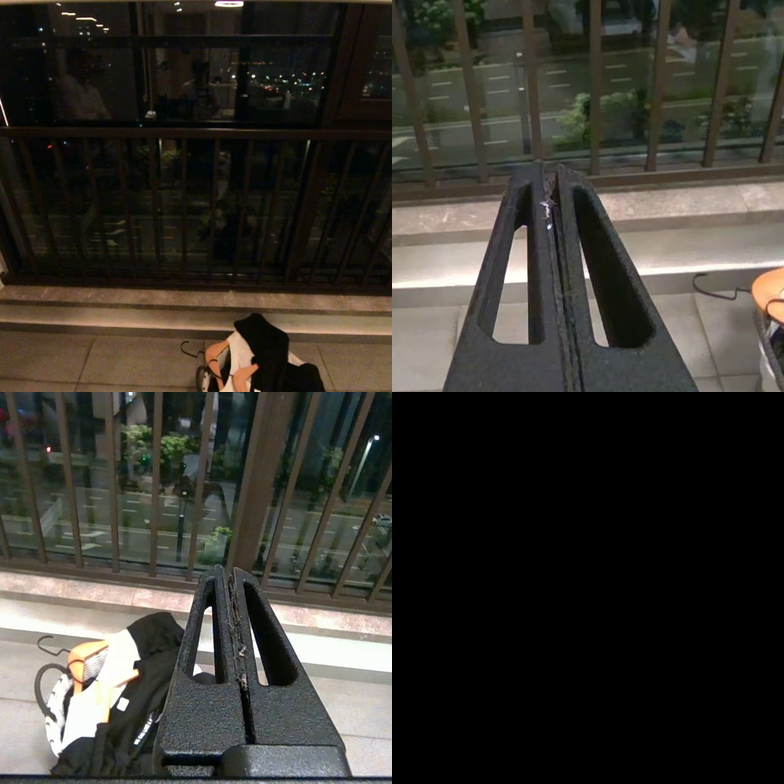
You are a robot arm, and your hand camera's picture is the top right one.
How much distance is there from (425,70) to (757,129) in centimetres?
73.1

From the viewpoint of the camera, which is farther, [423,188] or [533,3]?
[423,188]

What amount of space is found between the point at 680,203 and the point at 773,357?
43.4cm

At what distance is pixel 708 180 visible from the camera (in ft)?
4.182

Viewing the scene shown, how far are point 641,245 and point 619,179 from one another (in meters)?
0.169

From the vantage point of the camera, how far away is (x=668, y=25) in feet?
3.502

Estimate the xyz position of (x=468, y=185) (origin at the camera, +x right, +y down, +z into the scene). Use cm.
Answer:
(-27.4, -2.8, 122.2)

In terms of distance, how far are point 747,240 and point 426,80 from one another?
81.0 centimetres

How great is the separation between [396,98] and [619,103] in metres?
0.474

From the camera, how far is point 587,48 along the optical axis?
1.081m

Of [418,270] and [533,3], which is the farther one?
[418,270]

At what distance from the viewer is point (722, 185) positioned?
1285 millimetres

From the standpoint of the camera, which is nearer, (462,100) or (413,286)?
(462,100)

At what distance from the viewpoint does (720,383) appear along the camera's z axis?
3.961 feet

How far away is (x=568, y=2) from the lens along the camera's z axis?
101.8cm

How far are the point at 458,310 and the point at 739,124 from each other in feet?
2.589

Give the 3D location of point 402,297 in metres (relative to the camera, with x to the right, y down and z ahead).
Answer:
(-0.466, 0.255, 1.310)

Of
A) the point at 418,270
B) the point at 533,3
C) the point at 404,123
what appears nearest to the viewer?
the point at 533,3

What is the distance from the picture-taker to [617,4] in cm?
103.3

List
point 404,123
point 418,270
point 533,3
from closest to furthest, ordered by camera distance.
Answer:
1. point 533,3
2. point 404,123
3. point 418,270

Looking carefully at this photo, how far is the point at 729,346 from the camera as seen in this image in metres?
1.277

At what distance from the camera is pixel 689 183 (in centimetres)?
127.6

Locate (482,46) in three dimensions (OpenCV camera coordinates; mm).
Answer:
(-208, -296, 1049)
